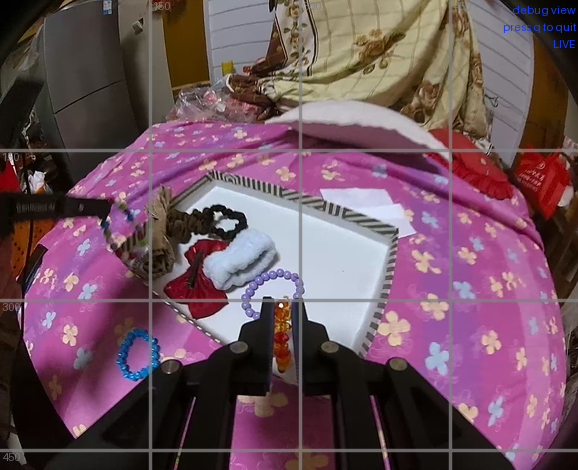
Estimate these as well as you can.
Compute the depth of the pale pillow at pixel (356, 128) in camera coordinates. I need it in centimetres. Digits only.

40.4

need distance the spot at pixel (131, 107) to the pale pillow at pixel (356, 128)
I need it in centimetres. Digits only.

146.0

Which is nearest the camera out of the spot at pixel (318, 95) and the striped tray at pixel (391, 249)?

striped tray at pixel (391, 249)

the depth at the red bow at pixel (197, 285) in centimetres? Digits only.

24.2

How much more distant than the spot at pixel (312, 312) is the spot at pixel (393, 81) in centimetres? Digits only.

29.5

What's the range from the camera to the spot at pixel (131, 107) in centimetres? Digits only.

100.3

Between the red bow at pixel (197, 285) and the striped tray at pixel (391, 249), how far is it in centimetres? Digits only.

24.4

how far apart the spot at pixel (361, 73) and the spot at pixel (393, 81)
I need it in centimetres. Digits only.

16.0

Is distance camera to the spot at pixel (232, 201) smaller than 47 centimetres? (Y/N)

Y

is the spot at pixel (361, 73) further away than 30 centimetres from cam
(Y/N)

Y

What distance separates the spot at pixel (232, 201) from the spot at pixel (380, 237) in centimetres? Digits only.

24.4

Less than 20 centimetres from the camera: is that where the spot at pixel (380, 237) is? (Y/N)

N

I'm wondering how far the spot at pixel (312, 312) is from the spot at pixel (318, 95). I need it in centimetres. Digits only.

78.3

